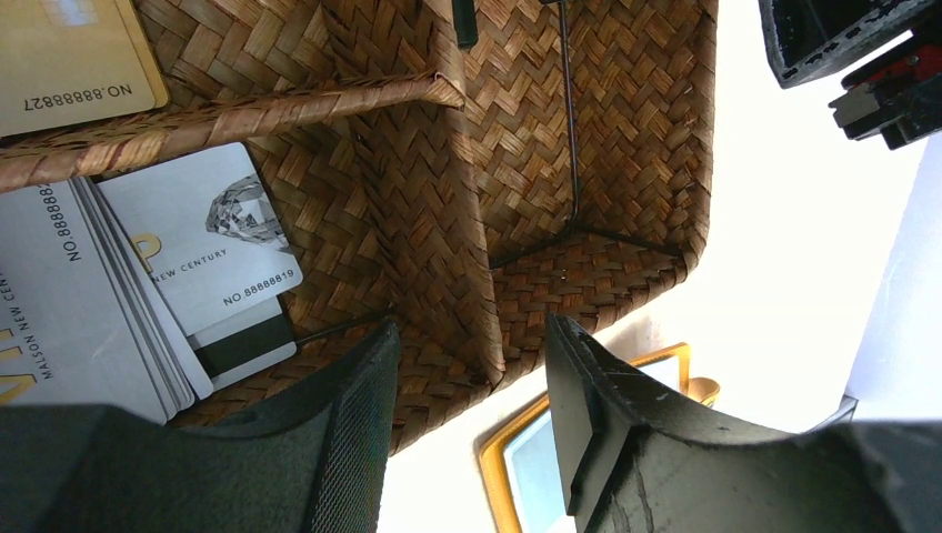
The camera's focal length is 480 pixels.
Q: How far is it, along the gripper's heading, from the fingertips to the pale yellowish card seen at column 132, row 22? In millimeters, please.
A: That'd be 56 millimeters.
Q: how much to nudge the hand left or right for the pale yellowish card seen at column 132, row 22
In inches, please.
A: Approximately 3.8 inches left.
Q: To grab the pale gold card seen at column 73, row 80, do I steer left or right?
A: Pretty sure it's left.
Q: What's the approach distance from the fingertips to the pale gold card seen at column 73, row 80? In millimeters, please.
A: 40 millimeters along the approach axis.
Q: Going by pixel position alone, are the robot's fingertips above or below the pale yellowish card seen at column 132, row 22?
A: The robot's fingertips appear below the pale yellowish card seen at column 132, row 22 in the photo.
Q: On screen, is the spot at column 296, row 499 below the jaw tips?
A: Yes.
